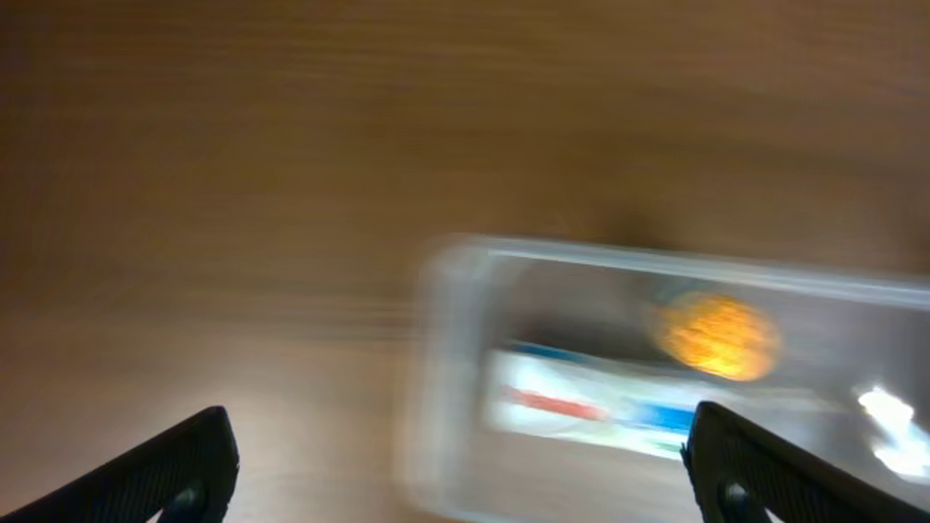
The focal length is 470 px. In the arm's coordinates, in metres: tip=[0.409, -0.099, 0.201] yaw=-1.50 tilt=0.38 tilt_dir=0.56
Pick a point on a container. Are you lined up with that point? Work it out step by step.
Container: pixel (544, 311)
Going straight down, the gripper lands at: (525, 275)
Error right in the image ≈ 0.013 m
Error up in the image ≈ -0.023 m
Image right, in the arm's axes = (cos(yaw), sin(yaw)) = (cos(-1.50), sin(-1.50)) = (0.071, -0.997)
Image up, in the arm's axes = (-sin(yaw), cos(yaw)) = (0.997, 0.071)
Move = error right × image right + error up × image up = 0.013 × (0.071, -0.997) + (-0.023) × (0.997, 0.071) = (-0.022, -0.015) m
New position = tip + move = (0.409, -0.099) + (-0.022, -0.015) = (0.387, -0.114) m
Distance to move = √((-0.022)² + (-0.015)²) = 0.027 m
Lined up (within 0.02 m)? 0.027 ≥ 0.02, so no
